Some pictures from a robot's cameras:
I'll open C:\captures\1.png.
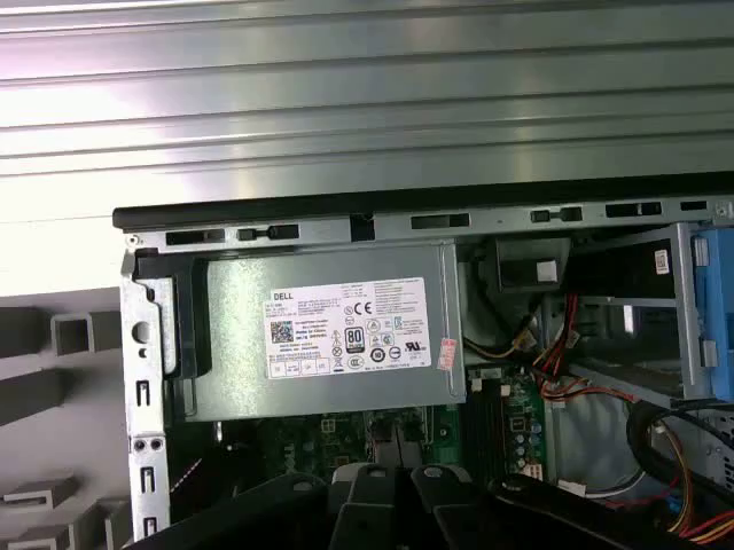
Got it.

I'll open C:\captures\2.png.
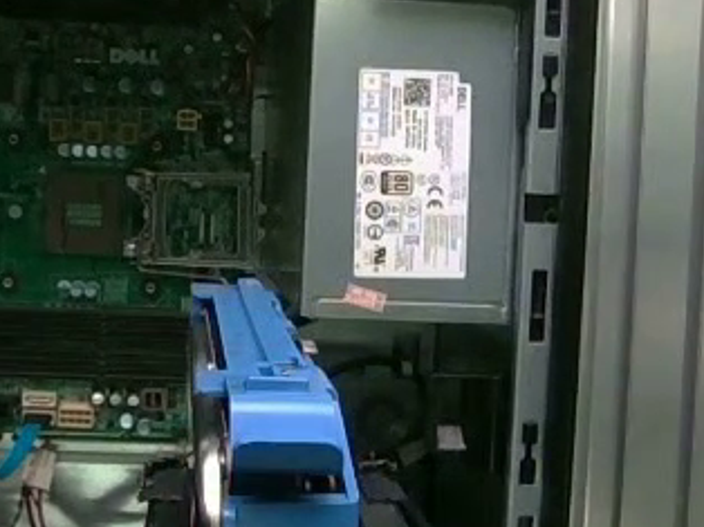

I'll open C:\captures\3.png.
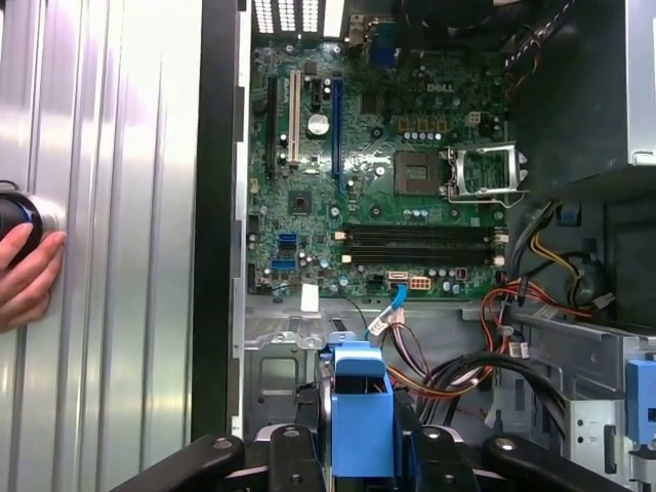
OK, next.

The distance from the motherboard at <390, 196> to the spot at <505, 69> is 171 mm.
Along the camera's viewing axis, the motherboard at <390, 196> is 385 mm out.
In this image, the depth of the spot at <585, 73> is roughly 289 mm.
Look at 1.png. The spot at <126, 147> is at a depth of 373 mm.
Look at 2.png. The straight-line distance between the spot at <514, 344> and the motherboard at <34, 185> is 253 mm.
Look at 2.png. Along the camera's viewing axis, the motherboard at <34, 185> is 444 mm out.
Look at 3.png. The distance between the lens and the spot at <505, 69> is 393 mm.
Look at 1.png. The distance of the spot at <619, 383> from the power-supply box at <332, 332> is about 182 mm.
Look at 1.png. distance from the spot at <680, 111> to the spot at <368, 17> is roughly 278 mm
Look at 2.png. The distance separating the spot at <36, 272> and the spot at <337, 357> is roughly 168 mm.
